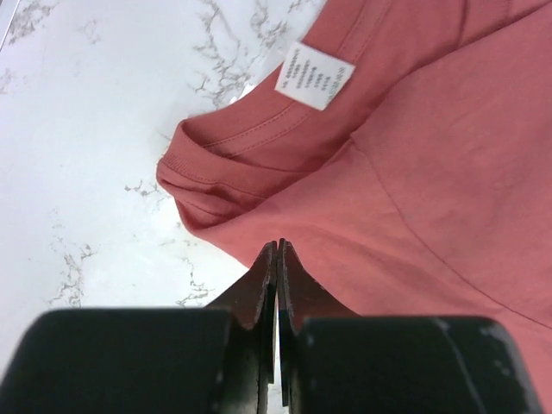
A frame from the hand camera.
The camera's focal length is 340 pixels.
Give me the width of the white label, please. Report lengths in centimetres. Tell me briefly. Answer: My estimate is 3.2 cm.
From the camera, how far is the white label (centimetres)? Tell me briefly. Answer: It's 17.8 cm away.
